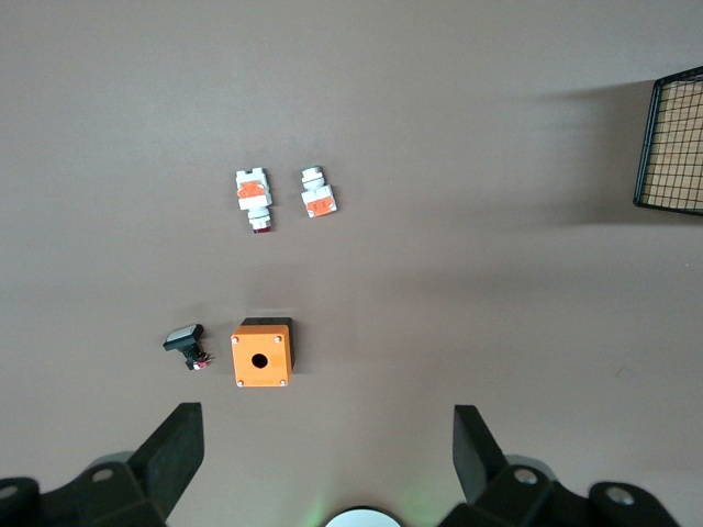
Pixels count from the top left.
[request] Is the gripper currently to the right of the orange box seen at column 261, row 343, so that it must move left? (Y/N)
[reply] Y
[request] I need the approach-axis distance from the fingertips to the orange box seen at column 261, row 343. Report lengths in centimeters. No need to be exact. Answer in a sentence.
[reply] Along where the gripper points, the separation between its tips and the orange box seen at column 261, row 343 is 40 centimeters.
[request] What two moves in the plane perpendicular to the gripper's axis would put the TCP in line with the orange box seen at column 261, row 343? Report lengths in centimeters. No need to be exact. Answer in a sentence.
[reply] To center the orange box seen at column 261, row 343 on the tool axis, the gripper moves 11 centimeters to the left and 7 centimeters down.
